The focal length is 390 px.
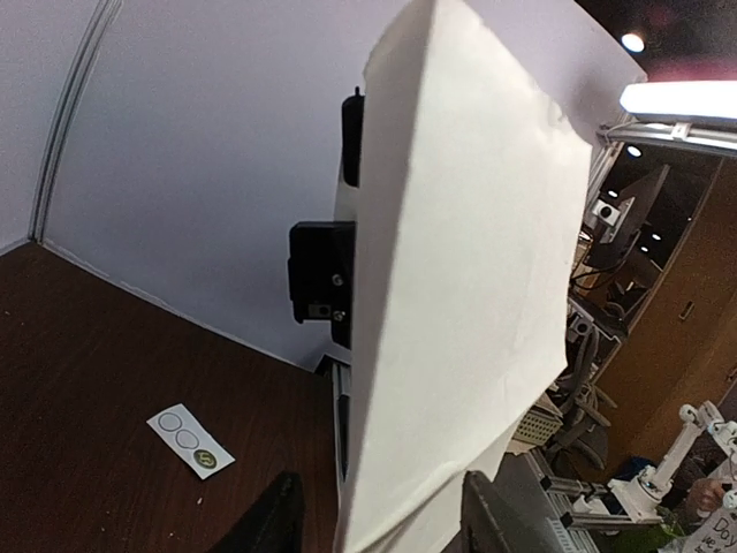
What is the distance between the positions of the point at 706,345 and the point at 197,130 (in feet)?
9.407

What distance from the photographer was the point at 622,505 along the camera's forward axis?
2.462 feet

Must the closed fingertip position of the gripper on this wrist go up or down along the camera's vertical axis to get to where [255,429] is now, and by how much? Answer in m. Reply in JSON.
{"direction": "down", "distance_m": 0.156}

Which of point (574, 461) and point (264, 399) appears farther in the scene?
point (574, 461)

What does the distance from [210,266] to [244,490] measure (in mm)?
434

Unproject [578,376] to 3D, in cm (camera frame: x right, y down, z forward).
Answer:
(109.2, 47.9, 189.6)

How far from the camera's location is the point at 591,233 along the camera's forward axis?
761 mm

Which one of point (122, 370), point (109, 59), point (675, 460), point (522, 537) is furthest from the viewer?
point (675, 460)

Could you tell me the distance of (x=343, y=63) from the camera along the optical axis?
23.67 inches

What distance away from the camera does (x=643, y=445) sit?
6.708 ft

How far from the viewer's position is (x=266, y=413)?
22.69 inches

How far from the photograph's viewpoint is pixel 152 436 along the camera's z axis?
0.416 metres

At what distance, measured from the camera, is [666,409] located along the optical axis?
2.006 meters

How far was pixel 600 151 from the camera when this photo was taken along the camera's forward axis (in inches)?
27.71

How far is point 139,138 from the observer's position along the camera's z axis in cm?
59.6

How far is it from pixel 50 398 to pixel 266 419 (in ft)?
1.064

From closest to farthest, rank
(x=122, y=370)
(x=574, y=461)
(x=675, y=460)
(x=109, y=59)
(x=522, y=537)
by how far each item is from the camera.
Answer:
(x=522, y=537), (x=122, y=370), (x=109, y=59), (x=675, y=460), (x=574, y=461)

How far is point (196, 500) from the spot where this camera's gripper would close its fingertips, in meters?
0.402

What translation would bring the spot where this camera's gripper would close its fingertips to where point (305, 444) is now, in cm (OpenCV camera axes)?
(-11.4, 18.7, 46.7)

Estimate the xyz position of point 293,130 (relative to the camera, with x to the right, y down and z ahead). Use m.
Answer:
(-0.151, -0.277, 0.635)

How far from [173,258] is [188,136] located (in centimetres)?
23.7

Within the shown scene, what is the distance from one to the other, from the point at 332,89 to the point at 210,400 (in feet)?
1.808

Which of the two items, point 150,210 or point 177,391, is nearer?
point 177,391

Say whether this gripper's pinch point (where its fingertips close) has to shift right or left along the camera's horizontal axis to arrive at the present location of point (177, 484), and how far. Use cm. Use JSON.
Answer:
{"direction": "left", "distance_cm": 23.8}

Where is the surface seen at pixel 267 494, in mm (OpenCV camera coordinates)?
(-25, 47, 77)

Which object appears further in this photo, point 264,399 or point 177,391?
point 264,399

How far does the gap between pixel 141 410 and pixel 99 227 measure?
16.91 inches
